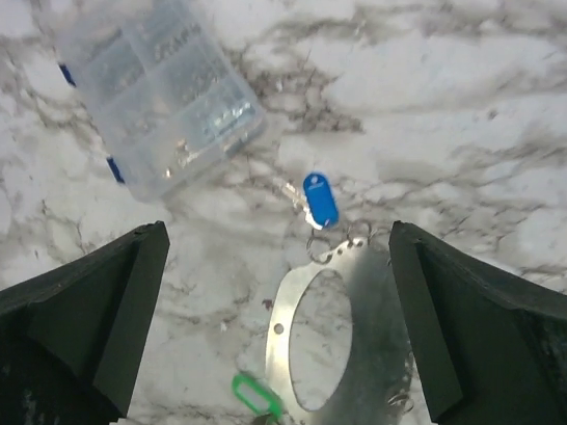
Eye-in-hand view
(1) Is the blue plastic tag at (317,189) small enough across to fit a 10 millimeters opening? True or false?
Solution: false
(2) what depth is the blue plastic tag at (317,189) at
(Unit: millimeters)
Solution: 353 millimeters
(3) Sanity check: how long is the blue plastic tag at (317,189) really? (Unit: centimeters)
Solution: 5.0 centimeters
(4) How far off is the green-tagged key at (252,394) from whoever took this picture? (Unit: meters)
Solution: 0.341 meters
